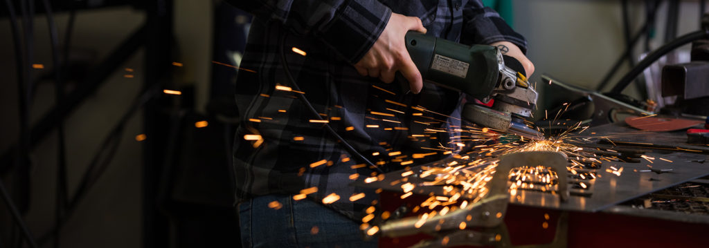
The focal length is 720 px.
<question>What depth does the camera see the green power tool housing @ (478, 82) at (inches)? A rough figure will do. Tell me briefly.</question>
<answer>The z-distance from the camera to the green power tool housing @ (478, 82) is 56 in.</answer>
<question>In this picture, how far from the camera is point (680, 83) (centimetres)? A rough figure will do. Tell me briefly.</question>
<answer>In camera coordinates, point (680, 83) has a depth of 182 cm.</answer>
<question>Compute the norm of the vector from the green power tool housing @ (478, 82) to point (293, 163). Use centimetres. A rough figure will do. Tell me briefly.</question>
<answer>The distance from the green power tool housing @ (478, 82) to point (293, 163) is 40 cm.</answer>
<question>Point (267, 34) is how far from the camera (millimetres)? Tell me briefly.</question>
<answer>In camera coordinates, point (267, 34) has a depth of 1427 mm.</answer>
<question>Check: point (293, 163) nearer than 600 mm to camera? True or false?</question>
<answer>false</answer>
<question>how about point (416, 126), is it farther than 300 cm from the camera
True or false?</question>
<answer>false</answer>
